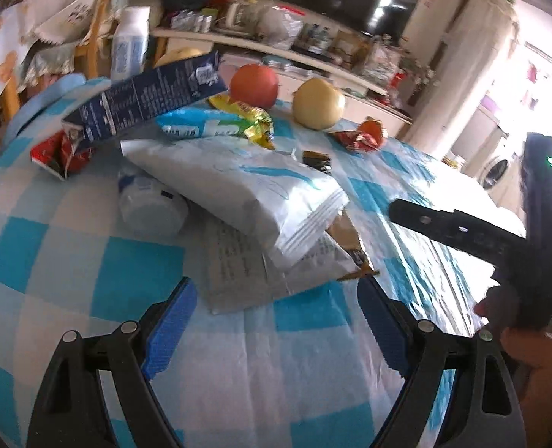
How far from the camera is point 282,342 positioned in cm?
12.4

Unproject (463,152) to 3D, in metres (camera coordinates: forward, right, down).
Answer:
(1.708, 1.898, -0.701)

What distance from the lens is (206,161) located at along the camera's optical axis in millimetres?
119

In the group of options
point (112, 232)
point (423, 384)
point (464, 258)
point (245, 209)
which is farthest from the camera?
point (464, 258)

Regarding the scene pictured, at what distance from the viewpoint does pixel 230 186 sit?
0.346ft

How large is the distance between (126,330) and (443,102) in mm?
1935

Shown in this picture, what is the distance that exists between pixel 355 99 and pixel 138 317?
1557mm

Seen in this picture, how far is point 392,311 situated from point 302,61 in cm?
137.6

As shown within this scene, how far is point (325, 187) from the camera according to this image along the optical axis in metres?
0.141

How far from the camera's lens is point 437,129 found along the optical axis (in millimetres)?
1337

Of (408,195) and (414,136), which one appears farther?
(414,136)

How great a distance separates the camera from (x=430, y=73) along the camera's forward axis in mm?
1122

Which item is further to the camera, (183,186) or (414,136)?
(414,136)

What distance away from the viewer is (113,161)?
0.167 meters

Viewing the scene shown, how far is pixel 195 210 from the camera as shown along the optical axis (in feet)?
0.537

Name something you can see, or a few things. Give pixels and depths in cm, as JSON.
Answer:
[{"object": "checked tabletop", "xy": [90, 272], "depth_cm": 10.7}]

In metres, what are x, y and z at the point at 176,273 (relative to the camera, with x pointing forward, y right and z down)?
(0.130, -0.060, 0.031)

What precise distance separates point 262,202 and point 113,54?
0.298 meters
